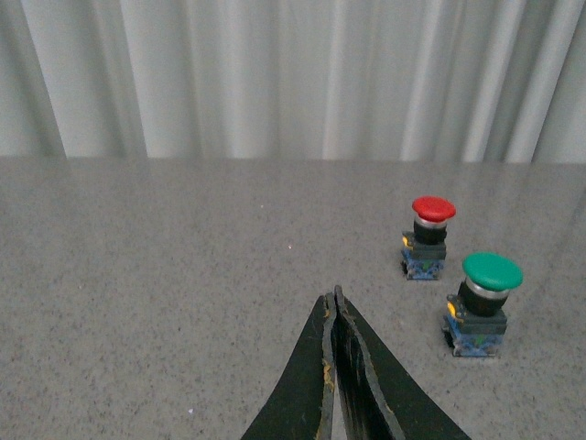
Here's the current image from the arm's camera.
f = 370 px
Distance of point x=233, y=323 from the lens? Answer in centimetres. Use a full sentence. From the viewpoint of this photo, point x=233, y=323 is 30.3 cm away.
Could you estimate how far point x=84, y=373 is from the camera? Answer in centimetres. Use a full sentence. The distance from the camera to point x=84, y=373 is 25.9 cm.
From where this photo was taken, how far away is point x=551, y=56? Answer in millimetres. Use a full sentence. Point x=551, y=56 has a depth from the camera of 565 mm.
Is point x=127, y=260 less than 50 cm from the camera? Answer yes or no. yes
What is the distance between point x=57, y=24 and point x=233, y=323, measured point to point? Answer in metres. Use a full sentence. Measured point to point, point x=57, y=24 and point x=233, y=323 are 0.557 m apart.
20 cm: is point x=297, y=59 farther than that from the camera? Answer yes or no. yes
